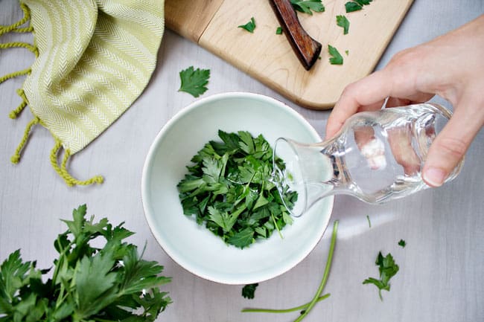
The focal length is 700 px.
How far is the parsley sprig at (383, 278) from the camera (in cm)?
62.1
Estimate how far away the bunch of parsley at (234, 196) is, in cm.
59.0
